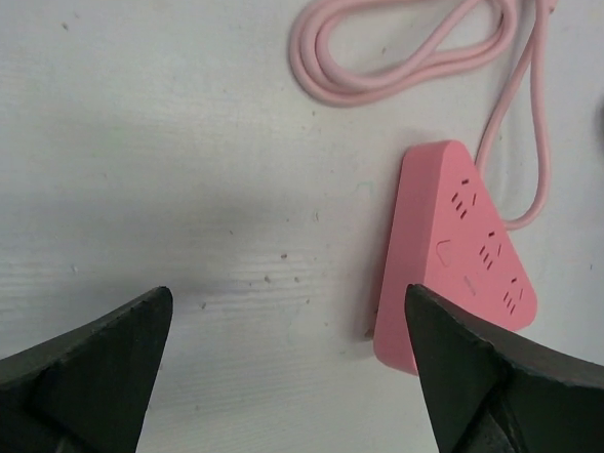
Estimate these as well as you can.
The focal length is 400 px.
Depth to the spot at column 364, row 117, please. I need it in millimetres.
~234 mm
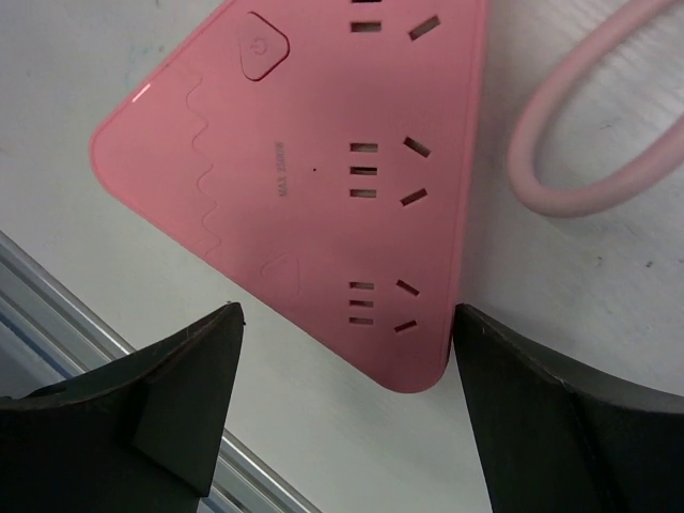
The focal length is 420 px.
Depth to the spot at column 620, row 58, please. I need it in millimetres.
~112 mm
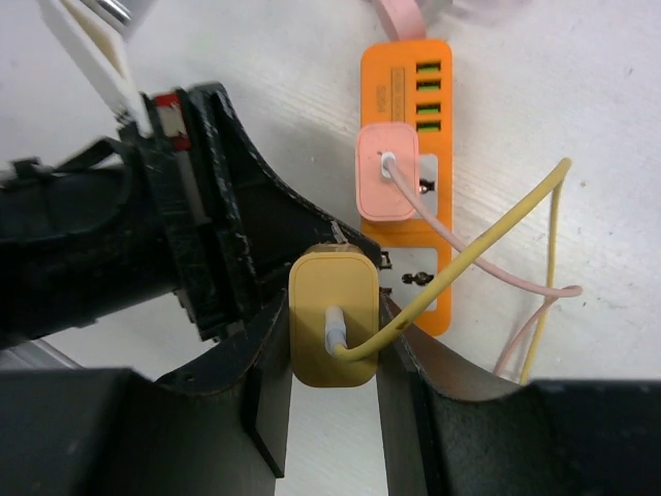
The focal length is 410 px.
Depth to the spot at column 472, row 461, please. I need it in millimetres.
~51 mm
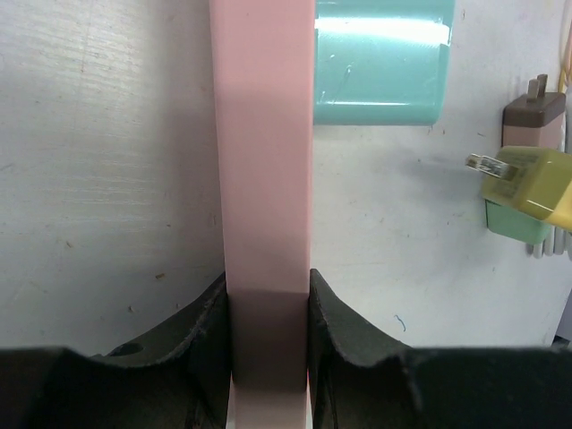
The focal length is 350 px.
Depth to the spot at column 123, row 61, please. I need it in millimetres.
~108 mm
